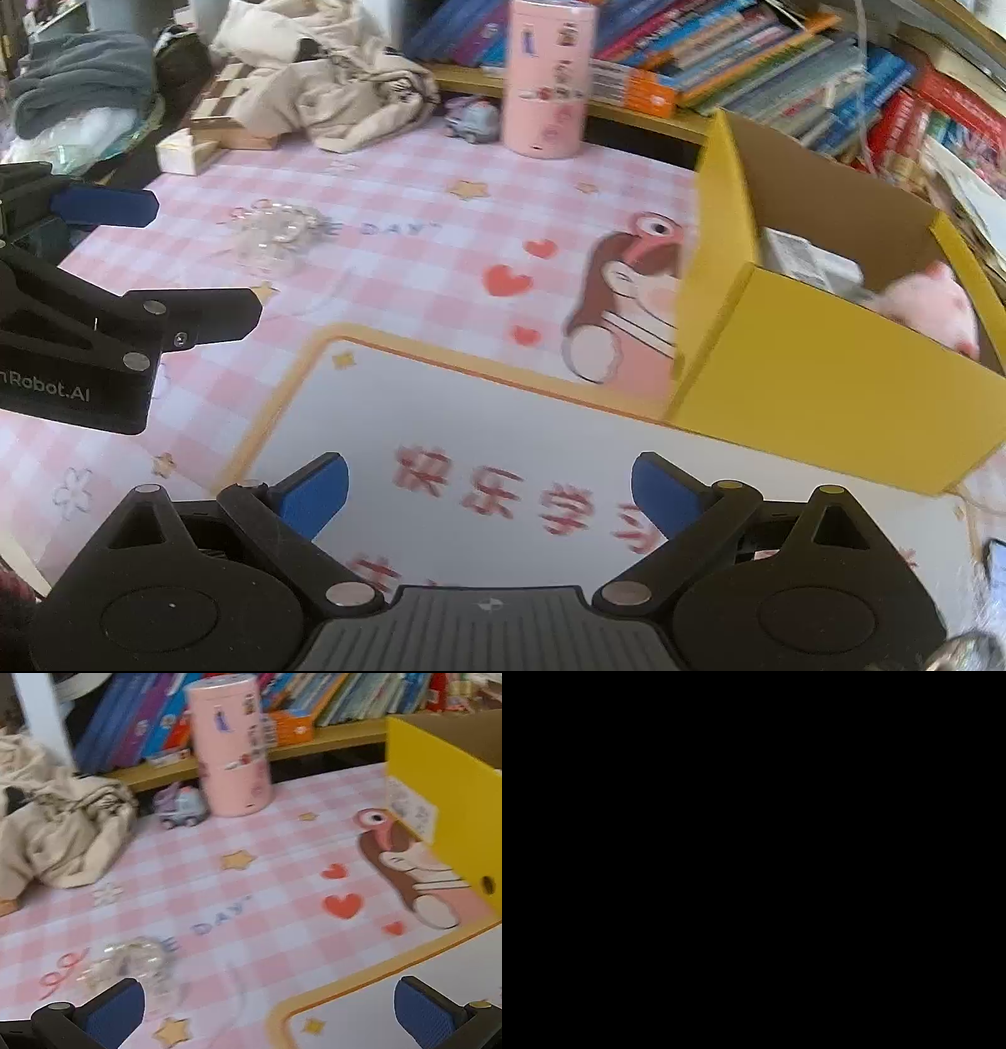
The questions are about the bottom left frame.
[INFO] width of the small toy car at 180,806 in scene: 0.06 meters
[INFO] the small toy car at 180,806 observed depth: 0.47 meters
